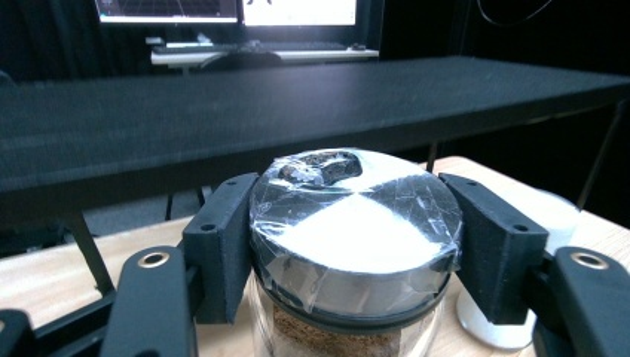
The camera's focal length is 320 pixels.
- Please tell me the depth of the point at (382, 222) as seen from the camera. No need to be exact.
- Estimated at 8 centimetres.
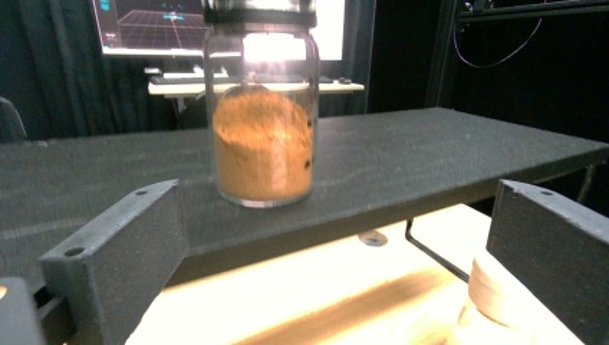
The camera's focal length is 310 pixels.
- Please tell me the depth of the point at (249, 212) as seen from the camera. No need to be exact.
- Estimated at 14 centimetres.
